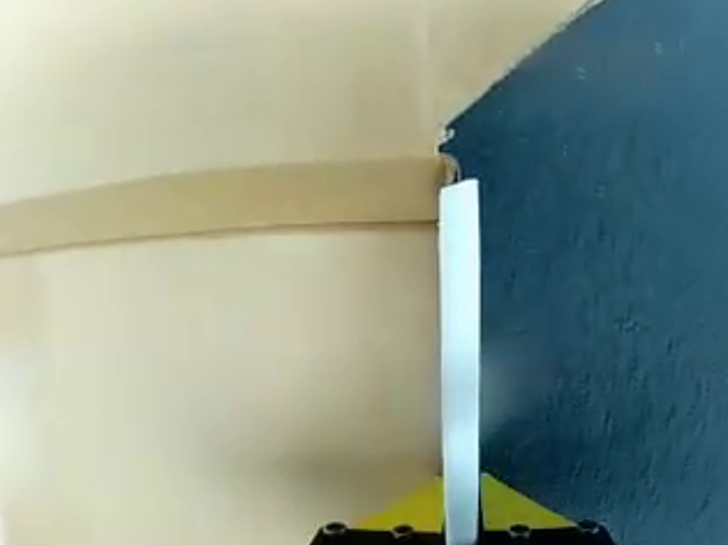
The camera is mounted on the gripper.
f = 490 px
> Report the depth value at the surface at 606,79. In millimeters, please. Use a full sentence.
The depth of the surface at 606,79 is 100 mm.
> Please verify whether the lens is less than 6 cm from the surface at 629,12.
No.
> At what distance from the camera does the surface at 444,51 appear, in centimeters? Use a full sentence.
The surface at 444,51 lies at roughly 10.2 cm from the camera.
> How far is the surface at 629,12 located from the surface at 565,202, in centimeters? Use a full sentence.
The distance separating the surface at 629,12 and the surface at 565,202 is roughly 5.6 cm.
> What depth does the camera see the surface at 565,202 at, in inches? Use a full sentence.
The estimated depth of the surface at 565,202 from the camera is 4.0 in.
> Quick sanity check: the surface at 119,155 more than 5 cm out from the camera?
Yes.
